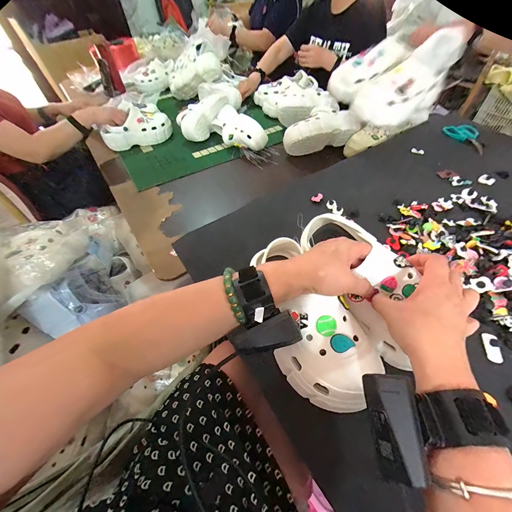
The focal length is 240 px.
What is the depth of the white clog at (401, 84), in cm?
59.8
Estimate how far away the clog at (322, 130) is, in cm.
86.4
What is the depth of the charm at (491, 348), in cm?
34.9
